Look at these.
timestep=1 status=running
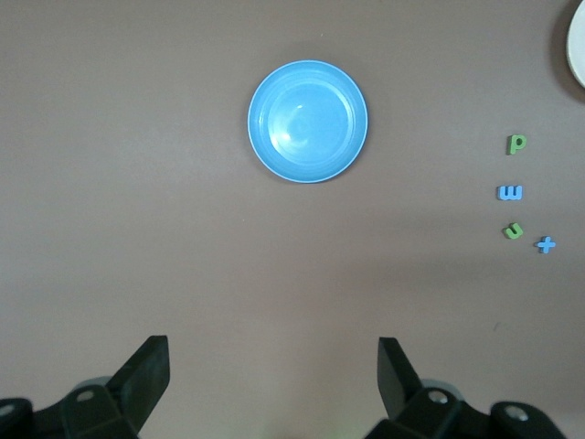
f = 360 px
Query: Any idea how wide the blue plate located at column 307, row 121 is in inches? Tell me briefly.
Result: Around 8.0 inches across.
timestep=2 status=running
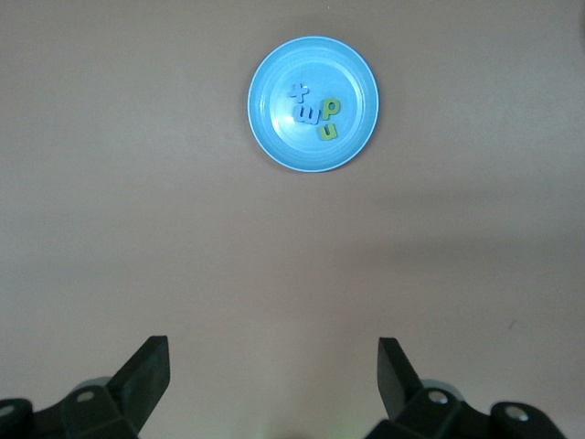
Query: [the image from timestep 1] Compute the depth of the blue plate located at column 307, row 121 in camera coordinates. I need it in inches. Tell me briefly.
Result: I'd estimate 23.8 inches.
